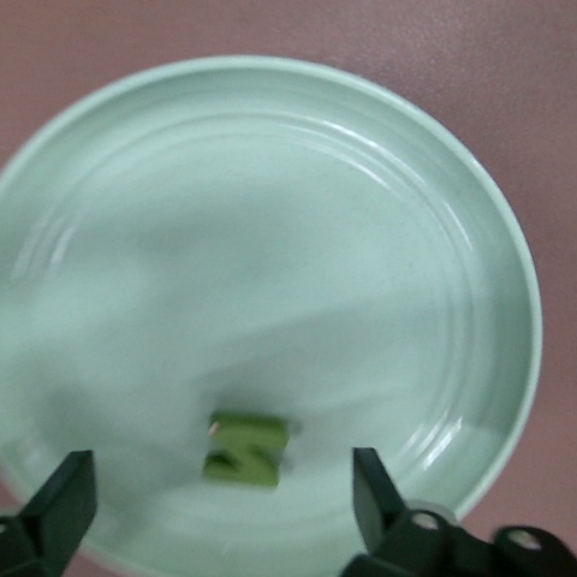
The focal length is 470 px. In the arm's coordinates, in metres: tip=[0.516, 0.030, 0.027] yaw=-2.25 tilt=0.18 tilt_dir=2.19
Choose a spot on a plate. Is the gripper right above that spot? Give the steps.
Plate: pixel (255, 235)
Where the gripper would land: (228, 425)
Offset right in the image ≈ 0.012 m
Offset up in the image ≈ 0.076 m
Image right, in the arm's axes = (cos(yaw), sin(yaw)) = (cos(-2.25), sin(-2.25)) = (-0.628, -0.778)
Image up, in the arm's axes = (-sin(yaw), cos(yaw)) = (0.778, -0.628)
Move = offset right * image right + offset up * image up = 0.012 * (-0.628, -0.778) + 0.076 * (0.778, -0.628) = (0.052, -0.057) m
Goal = tip + move = (0.516, 0.030) + (0.052, -0.057) = (0.568, -0.027) m
Length of the move = sqrt(0.052^2 + (-0.057)^2) = 0.077 m
Lined up (within 0.02 m)? 0.077 >= 0.02, so no
